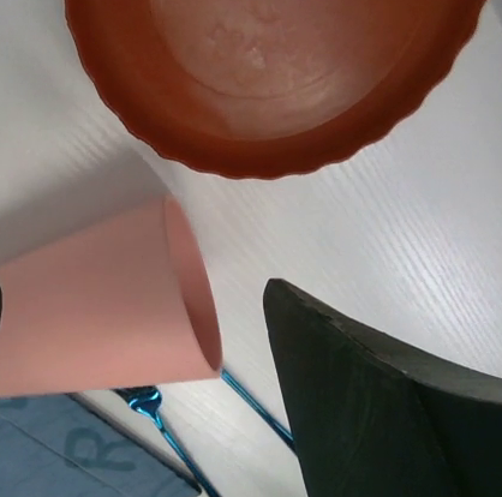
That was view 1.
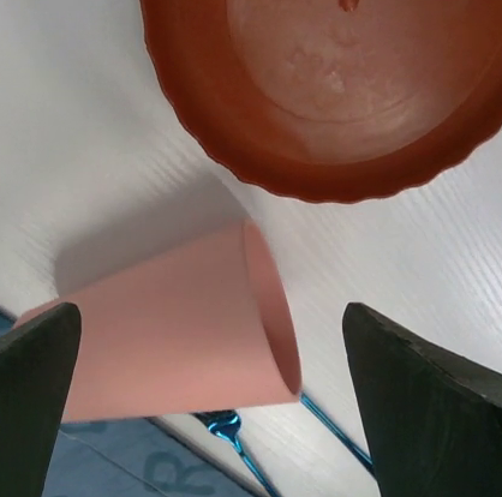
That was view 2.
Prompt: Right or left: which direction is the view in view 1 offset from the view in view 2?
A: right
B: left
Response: A: right

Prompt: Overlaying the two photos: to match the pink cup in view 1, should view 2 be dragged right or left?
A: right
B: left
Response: B: left

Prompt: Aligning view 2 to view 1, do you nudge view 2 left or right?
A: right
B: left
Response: B: left

